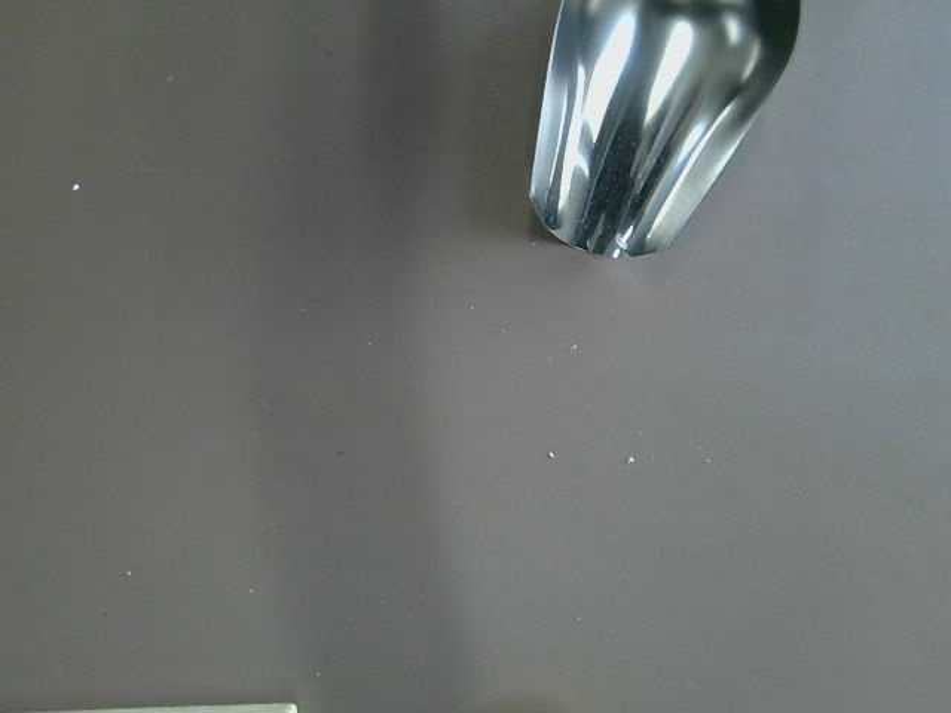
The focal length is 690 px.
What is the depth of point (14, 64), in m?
0.333
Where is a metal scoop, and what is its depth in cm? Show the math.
Position in the image: (654, 121)
Edge pixels: (541, 102), (743, 135)
Size in the image = √((743 - 541)² + (135 - 102)²) = 205 px
Real size ≈ 8.9 cm
Distance = focal length · real size / size in the image = 690 · 8.9 / 205 = 30.0 cm
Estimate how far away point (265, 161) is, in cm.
33.4
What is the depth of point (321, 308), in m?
0.342
